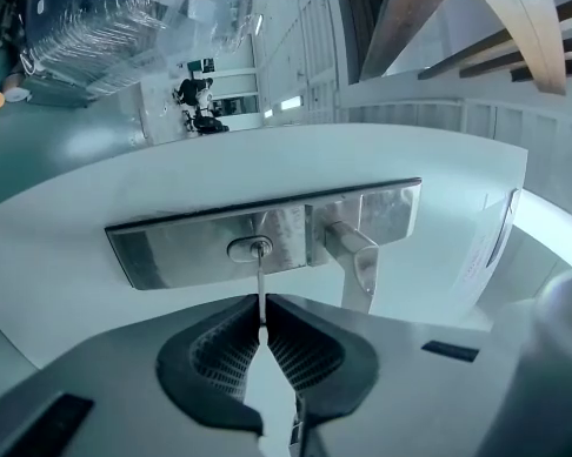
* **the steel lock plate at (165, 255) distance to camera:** 13.5 cm.
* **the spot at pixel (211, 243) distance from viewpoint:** 14.2 cm.
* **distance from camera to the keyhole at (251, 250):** 15.3 cm.
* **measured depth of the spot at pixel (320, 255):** 17.8 cm.
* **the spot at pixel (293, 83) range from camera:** 262.2 cm.
